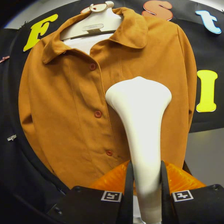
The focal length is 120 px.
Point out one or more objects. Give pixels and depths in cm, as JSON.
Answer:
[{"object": "brown button-up shirt", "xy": [67, 110], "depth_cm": 24.0}, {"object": "white garment steamer", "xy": [141, 128], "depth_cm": 13.2}]

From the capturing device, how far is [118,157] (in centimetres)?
24.5

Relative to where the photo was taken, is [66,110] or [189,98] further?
[66,110]

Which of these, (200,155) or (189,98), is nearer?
(189,98)

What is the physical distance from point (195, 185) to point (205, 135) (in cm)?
32.9

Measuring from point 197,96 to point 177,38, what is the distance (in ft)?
2.049

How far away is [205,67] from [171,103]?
0.680 metres

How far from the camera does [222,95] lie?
596 millimetres

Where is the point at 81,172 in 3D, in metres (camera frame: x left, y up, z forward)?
(0.094, -0.179, 0.277)

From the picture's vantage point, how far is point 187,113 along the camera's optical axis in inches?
7.89

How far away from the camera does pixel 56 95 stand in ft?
0.775

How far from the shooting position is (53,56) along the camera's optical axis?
19.8cm

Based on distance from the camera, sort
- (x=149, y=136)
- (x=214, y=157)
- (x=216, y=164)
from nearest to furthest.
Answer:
1. (x=149, y=136)
2. (x=216, y=164)
3. (x=214, y=157)

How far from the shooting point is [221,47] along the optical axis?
468 millimetres

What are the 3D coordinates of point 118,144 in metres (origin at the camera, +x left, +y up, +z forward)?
(-0.011, -0.074, 0.237)

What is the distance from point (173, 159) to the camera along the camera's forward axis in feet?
0.717

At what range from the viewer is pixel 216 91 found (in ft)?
1.953

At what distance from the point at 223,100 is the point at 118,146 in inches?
35.68
